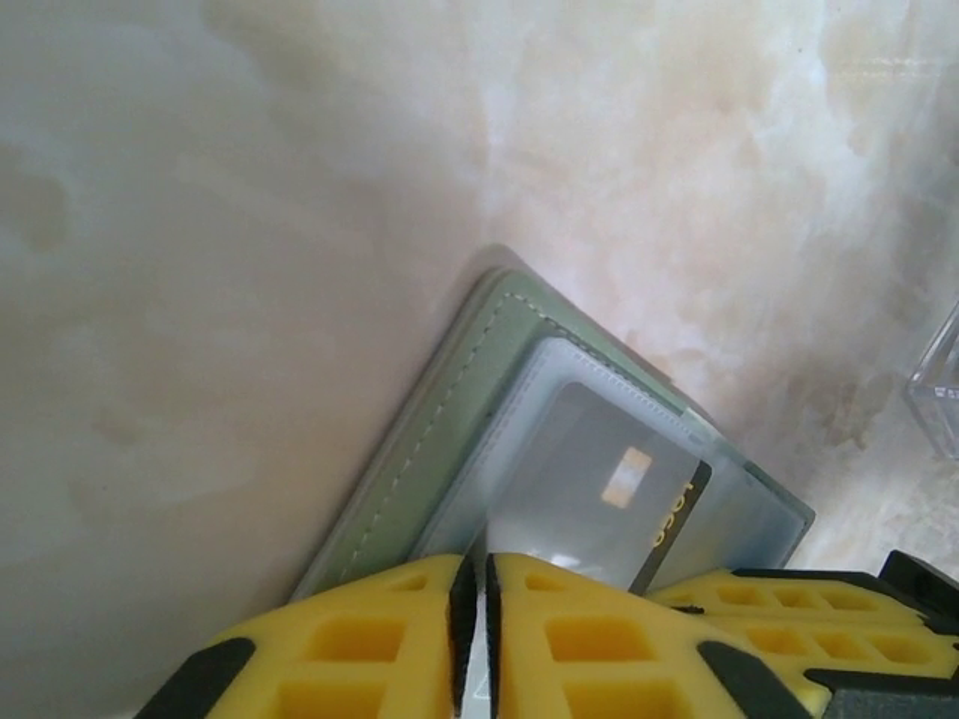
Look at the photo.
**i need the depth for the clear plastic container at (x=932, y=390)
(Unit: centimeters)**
22.0 centimeters

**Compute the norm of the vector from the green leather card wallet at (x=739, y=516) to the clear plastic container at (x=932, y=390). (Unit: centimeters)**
12.5 centimeters

